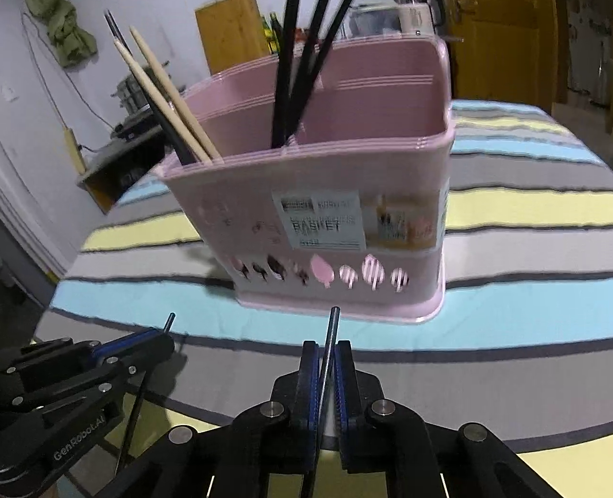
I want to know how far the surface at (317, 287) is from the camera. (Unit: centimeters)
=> 17.1 cm
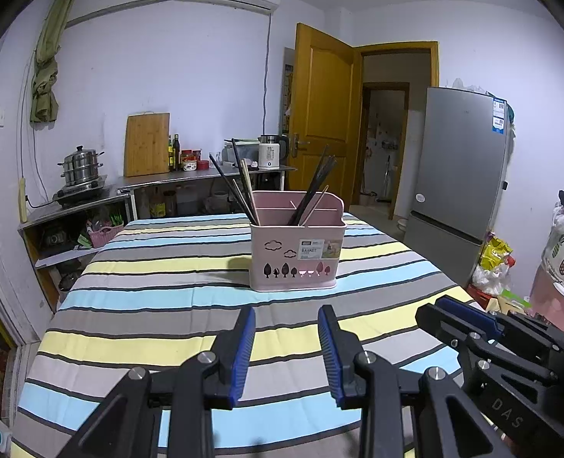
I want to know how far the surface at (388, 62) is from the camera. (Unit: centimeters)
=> 253.0 cm
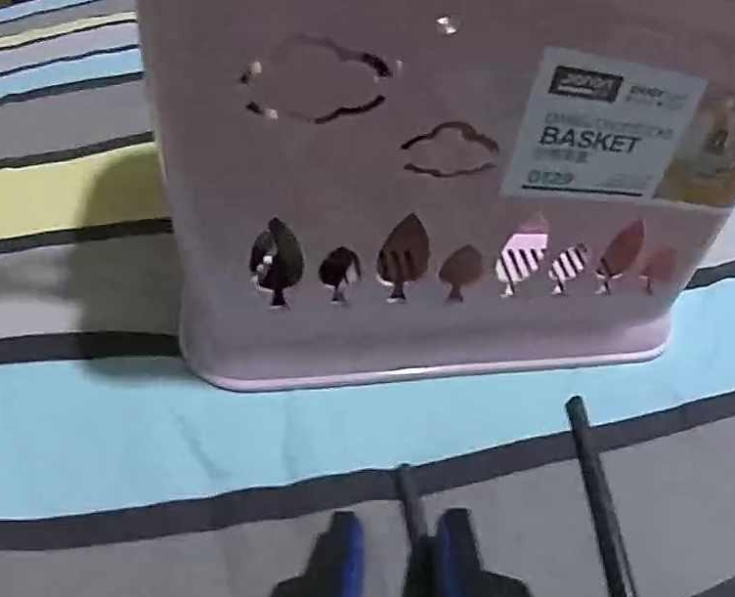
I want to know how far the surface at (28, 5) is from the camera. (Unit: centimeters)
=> 39.2 cm
